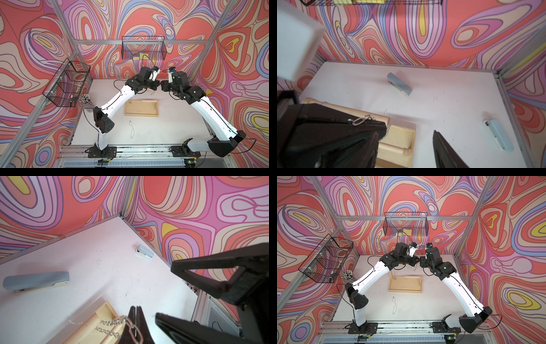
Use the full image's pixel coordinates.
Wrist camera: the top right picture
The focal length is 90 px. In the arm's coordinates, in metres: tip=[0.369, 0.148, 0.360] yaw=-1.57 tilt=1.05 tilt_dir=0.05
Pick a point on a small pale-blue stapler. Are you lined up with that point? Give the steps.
Small pale-blue stapler: at (498, 134)
Spot straight below the gripper: (414, 147)
Gap right in the picture ≈ 0.312 m
Gap up in the picture ≈ 0.041 m
Picture right, in the arm's axes = (cos(yaw), sin(yaw)) = (cos(-1.57), sin(-1.57)) = (0.001, -1.000)
Picture up, in the arm's axes = (-sin(yaw), cos(yaw)) = (1.000, 0.001)
Move = gap right × picture right + gap up × picture up = 0.312 × (0.001, -1.000) + 0.041 × (1.000, 0.001) = (0.041, -0.312) m
Goal = tip + move = (0.369, 0.148) + (0.041, -0.312) = (0.410, -0.164) m
Length of the move = √(0.041² + (-0.312)²) = 0.315 m
Lined up (within 0.02 m)? 0.315 ≥ 0.02, so no
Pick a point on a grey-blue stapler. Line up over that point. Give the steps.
Grey-blue stapler: at (399, 84)
Spot straight below the gripper: (414, 147)
Gap right in the picture ≈ -0.068 m
Gap up in the picture ≈ 0.254 m
Picture right, in the arm's axes = (cos(yaw), sin(yaw)) = (cos(-1.57), sin(-1.57)) = (0.001, -1.000)
Picture up, in the arm's axes = (-sin(yaw), cos(yaw)) = (1.000, 0.001)
Move = gap right × picture right + gap up × picture up = -0.068 × (0.001, -1.000) + 0.254 × (1.000, 0.001) = (0.254, 0.068) m
Goal = tip + move = (0.369, 0.148) + (0.254, 0.068) = (0.623, 0.216) m
Length of the move = √(0.254² + 0.068²) = 0.263 m
Lined up to begin with (within 0.02 m)? 0.263 ≥ 0.02, so no
